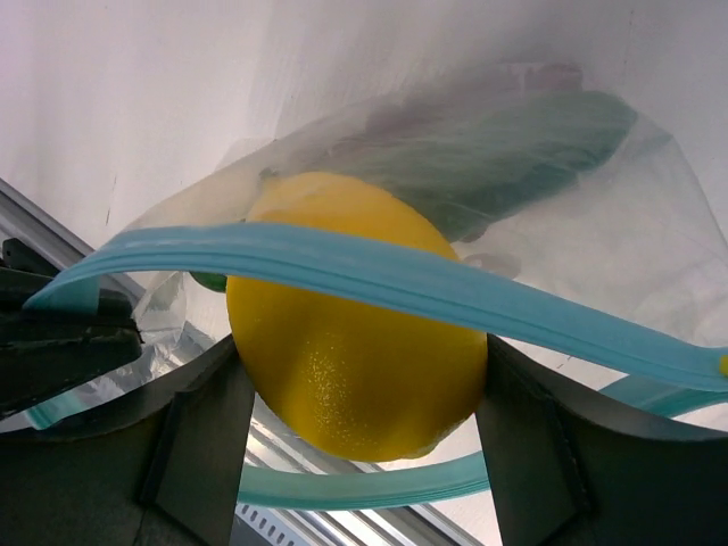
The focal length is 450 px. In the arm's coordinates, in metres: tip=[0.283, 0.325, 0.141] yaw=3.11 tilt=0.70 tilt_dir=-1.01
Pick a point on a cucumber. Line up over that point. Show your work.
Cucumber: pixel (512, 154)
Spot straight below the gripper: (363, 335)
Error right in the image ≈ 0.026 m
Error up in the image ≈ 0.055 m
Image right, in the arm's axes = (cos(yaw), sin(yaw)) = (cos(3.11), sin(3.11)) = (-1.000, 0.032)
Image up, in the arm's axes = (-sin(yaw), cos(yaw)) = (-0.032, -1.000)
Move = error right × image right + error up × image up = 0.026 × (-1.000, 0.032) + 0.055 × (-0.032, -1.000) = (-0.028, -0.054) m
Goal = tip + move = (0.283, 0.325) + (-0.028, -0.054) = (0.255, 0.271) m
Distance to move = √((-0.028)² + (-0.054)²) = 0.061 m
Lined up to begin with (within 0.02 m)? 0.061 ≥ 0.02, so no
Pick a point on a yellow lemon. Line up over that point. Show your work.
Yellow lemon: pixel (341, 375)
Spot straight below the gripper: (363, 335)
Error right in the image ≈ 0.015 m (measured parallel to the ground, though from here the point appears left of the landing spot)
Error up in the image ≈ 0.009 m (measured parallel to the ground, though from here the point appears below the landing spot)
Image right, in the arm's axes = (cos(yaw), sin(yaw)) = (cos(3.11), sin(3.11)) = (-1.000, 0.032)
Image up, in the arm's axes = (-sin(yaw), cos(yaw)) = (-0.032, -1.000)
Move = error right × image right + error up × image up = 0.015 × (-1.000, 0.032) + 0.009 × (-0.032, -1.000) = (-0.015, -0.009) m
Goal = tip + move = (0.283, 0.325) + (-0.015, -0.009) = (0.268, 0.316) m
Distance to move = √((-0.015)² + (-0.009)²) = 0.017 m
Lined up to begin with (within 0.02 m)? 0.017 < 0.02, so yes
